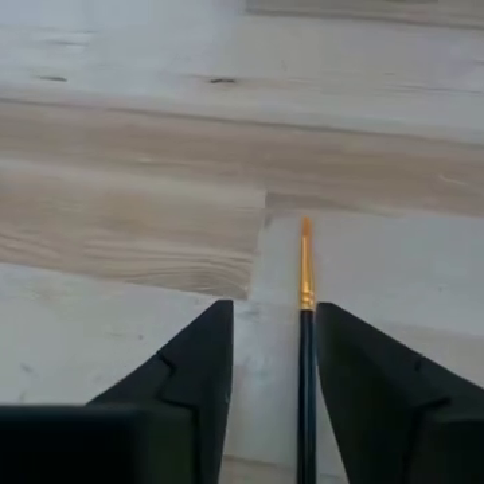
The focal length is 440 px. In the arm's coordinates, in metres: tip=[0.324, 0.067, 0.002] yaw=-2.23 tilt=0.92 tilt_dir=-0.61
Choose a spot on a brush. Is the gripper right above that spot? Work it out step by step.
Brush: pixel (305, 335)
Going straight down, the gripper lands at: (275, 345)
Error right in the picture ≈ 0.010 m
Error up in the picture ≈ 0.002 m
Picture right, in the arm's axes = (cos(yaw), sin(yaw)) = (cos(-2.23), sin(-2.23)) = (-0.612, -0.790)
Picture up, in the arm's axes = (-sin(yaw), cos(yaw)) = (0.790, -0.612)
Move = error right × picture right + error up × picture up = 0.010 × (-0.612, -0.790) + 0.002 × (0.790, -0.612) = (-0.005, -0.009) m
Goal = tip + move = (0.324, 0.067) + (-0.005, -0.009) = (0.319, 0.058) m
Length of the move = √((-0.005)² + (-0.009)²) = 0.010 m
Lined up (within 0.02 m)? 0.010 < 0.02, so yes
